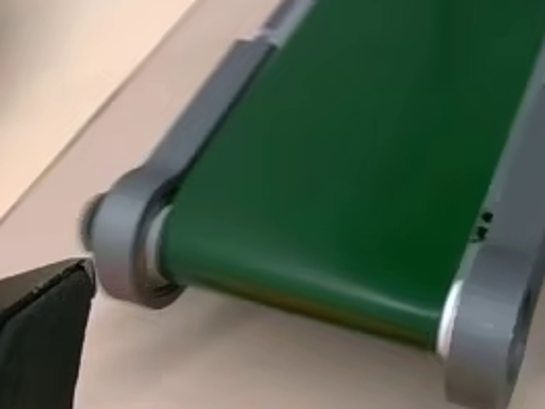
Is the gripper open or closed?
Can't tell from this view
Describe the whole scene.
A conveyor with a smooth green belt and grey side rails sits above a pale, beige-pink surface. Nothing is resting on the visible part of the belt. A dark, angular object, probably part of the gripper, shows at the lower left edge.
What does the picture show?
It shows the end of a small conveyor with an empty green belt and grey side rails, with a dark object at the lower left edge.
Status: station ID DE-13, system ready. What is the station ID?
DE-13
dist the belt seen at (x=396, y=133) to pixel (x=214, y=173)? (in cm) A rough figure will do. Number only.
5
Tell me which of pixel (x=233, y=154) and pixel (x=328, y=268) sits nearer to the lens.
pixel (x=328, y=268)
